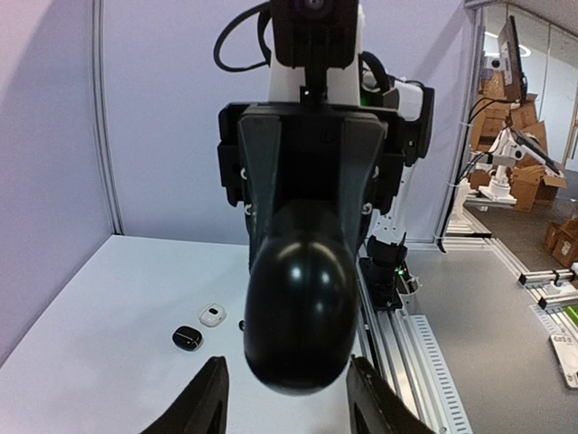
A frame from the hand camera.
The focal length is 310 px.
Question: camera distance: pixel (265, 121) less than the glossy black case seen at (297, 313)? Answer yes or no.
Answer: no

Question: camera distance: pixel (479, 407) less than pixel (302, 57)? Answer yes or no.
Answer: no

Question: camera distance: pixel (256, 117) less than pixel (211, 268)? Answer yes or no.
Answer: yes

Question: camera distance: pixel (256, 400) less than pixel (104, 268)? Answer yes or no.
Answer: yes

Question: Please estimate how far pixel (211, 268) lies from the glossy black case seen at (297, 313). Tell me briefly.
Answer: Around 720 mm, point to point.

